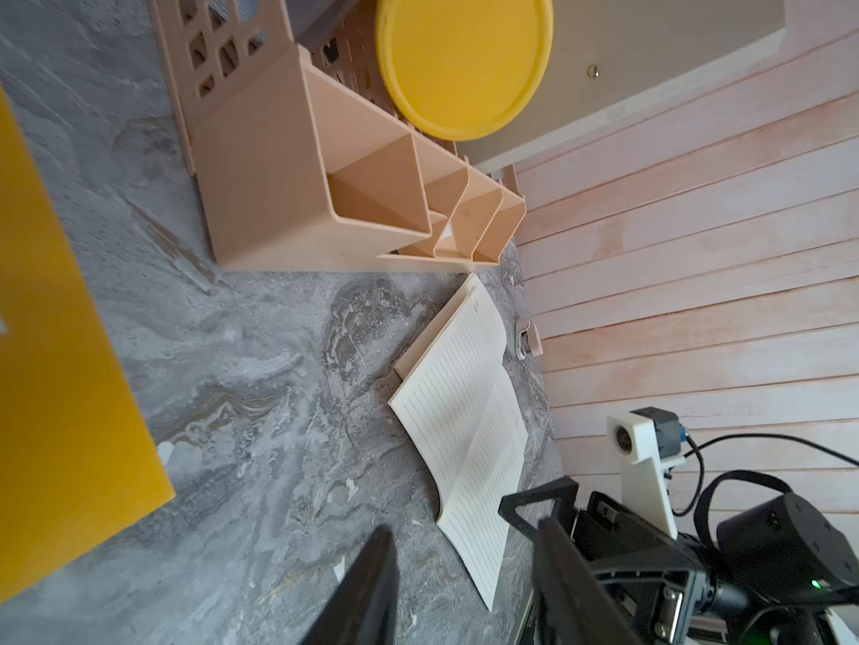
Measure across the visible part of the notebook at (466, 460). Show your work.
Physical size ≈ 29.4 cm
Endpoints: (436, 315), (494, 591)
Size in the image = √((494 − 436)² + (591 − 315)²) = 282 px
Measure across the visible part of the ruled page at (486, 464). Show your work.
Physical size ≈ 23.6 cm
Endpoints: (465, 564), (506, 371)
Size in the image = √((506 − 465)² + (564 − 371)²) = 197 px
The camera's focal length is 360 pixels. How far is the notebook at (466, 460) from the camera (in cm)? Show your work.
Distance from the camera = focal length × physical size / size in the image = 360 × 29.4 / 282 = 37.5 cm
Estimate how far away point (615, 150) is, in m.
0.64
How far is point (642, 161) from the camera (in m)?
0.63
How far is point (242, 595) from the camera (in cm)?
18.4
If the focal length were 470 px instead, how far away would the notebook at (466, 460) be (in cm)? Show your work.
Distance from the camera = focal length × physical size / size in the image = 470 × 29.4 / 282 = 49.0 cm
